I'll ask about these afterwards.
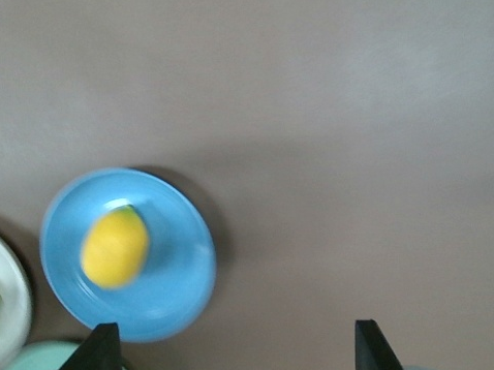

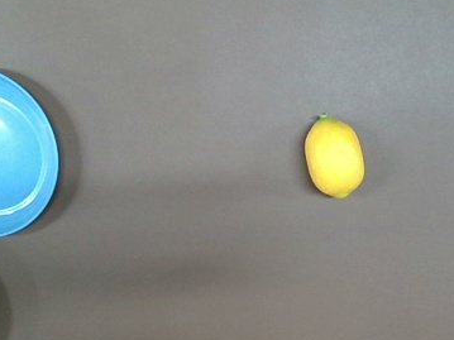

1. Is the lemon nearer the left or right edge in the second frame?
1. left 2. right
2. right
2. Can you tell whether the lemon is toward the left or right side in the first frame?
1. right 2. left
2. left
